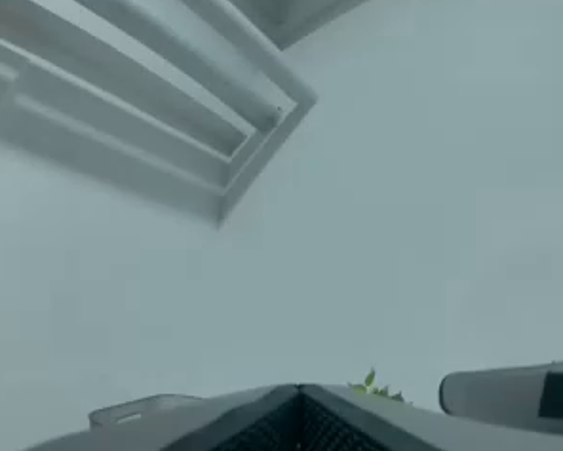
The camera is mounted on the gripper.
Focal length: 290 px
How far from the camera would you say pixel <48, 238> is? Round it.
approximately 71 cm
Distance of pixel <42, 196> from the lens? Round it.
approximately 72 cm
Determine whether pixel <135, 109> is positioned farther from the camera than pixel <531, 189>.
yes
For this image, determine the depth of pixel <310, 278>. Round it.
approximately 83 cm
